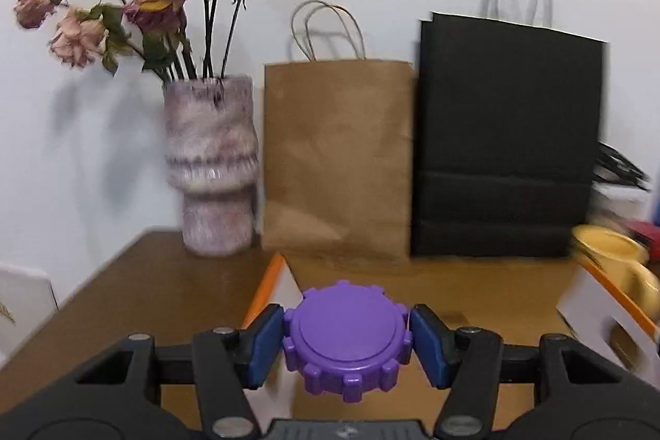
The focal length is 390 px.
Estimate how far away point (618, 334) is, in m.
0.282
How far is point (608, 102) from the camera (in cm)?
52.3
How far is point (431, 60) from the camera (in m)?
0.429
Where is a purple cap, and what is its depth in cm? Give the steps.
Pixel: (346, 339)
Edge pixels: (285, 337), (411, 345)
Size in pixels = sqrt((411 - 285)^2 + (345 - 337)^2) = 126 px
Physical size ≈ 4.5 cm
Depth = focal length * physical size / size in pixels = 390 * 4.5 / 126 = 13.9 cm
